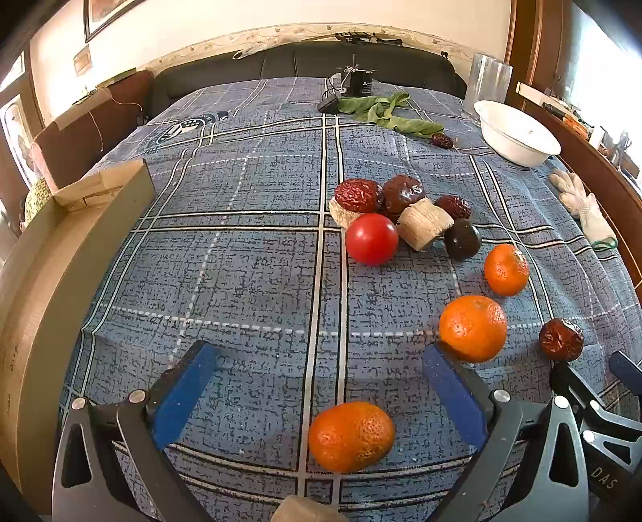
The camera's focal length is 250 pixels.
Input: Does the gap between the lens and the small tangerine at (350, 437) exceed 10 centimetres? Return a boolean.
Output: false
Input: Does the gap between the lens and the point at (111, 213) exceed 30 centimetres? Return a boolean.
Output: false
Input: Does the gap between the lens and the smooth red tomato at (371, 239) exceed 10 centimetres? Return a boolean.
Output: true
Input: Does the gap between the lens and the point at (122, 356) exceed 6 centimetres? Return a boolean.
Output: true
Input: Does the gap between the lens and the point at (449, 290) exceed 30 centimetres? Return a boolean.
Output: false
Input: Does the gap between the lens and the point at (295, 179) exceed 30 centimetres? Return a boolean.
Output: false
